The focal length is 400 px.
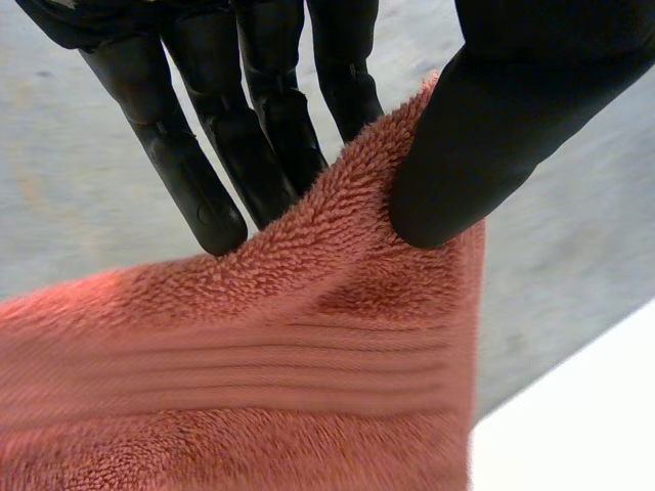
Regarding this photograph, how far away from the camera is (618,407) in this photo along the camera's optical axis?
0.486m

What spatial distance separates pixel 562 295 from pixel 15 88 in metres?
0.902

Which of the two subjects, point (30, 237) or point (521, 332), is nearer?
point (30, 237)

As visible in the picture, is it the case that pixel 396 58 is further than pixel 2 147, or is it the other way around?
pixel 396 58

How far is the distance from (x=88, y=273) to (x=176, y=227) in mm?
127

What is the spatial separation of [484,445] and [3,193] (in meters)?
0.730

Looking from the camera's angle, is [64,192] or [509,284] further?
[509,284]

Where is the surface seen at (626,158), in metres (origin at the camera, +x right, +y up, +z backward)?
(0.586, 0.179, -0.782)

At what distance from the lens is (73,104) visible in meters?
0.562

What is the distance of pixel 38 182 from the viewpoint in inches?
21.08

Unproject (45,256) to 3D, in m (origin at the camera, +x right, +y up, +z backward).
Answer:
(-0.371, -0.010, -0.523)

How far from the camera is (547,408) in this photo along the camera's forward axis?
1.835 ft

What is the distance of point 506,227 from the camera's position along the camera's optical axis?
692 mm

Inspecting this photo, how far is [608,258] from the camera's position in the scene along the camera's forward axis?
73.1 centimetres

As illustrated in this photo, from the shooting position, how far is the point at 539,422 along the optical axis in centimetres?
53.5

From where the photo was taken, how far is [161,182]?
57.1 cm

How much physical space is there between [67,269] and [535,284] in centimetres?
72.0

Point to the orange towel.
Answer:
(255, 389)
